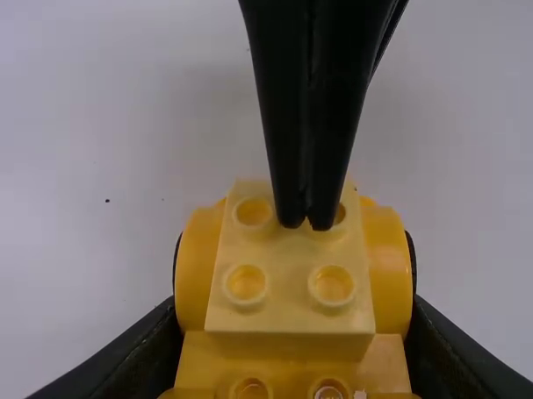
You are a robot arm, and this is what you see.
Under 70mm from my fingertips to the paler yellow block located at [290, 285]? yes
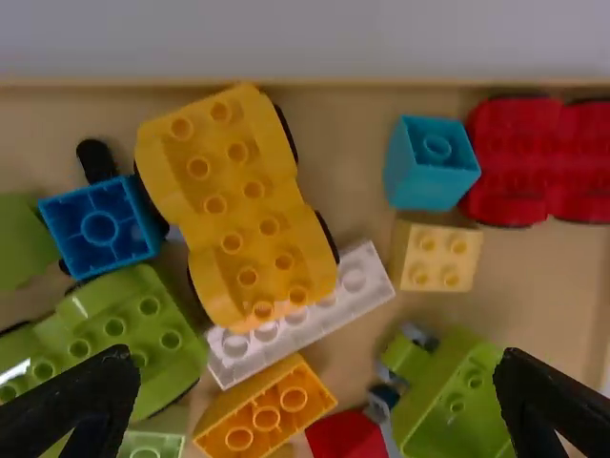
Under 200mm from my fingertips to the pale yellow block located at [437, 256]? yes
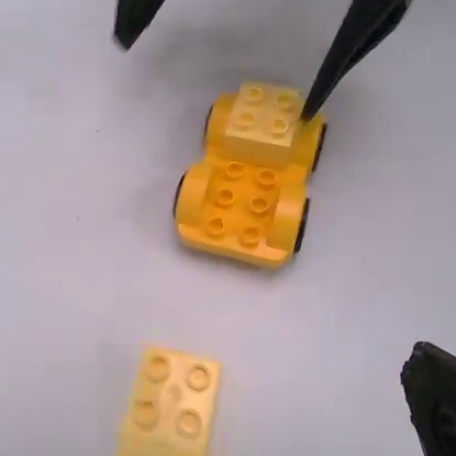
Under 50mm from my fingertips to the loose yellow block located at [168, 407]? no
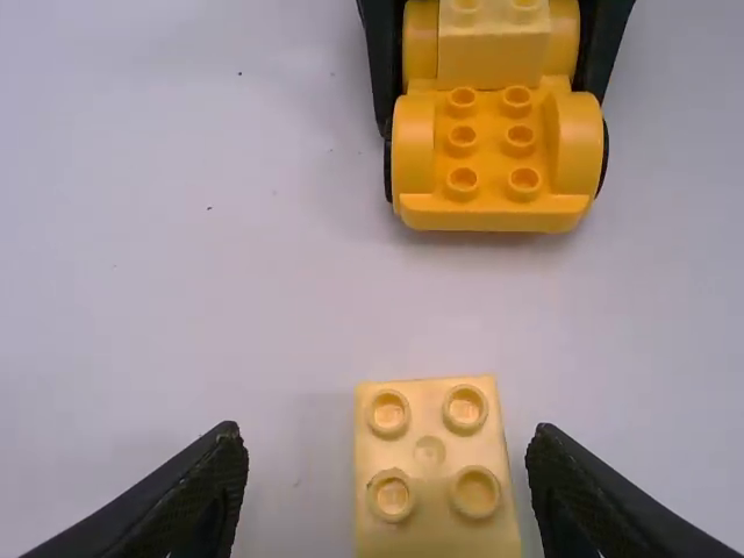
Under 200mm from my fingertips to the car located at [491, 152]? yes
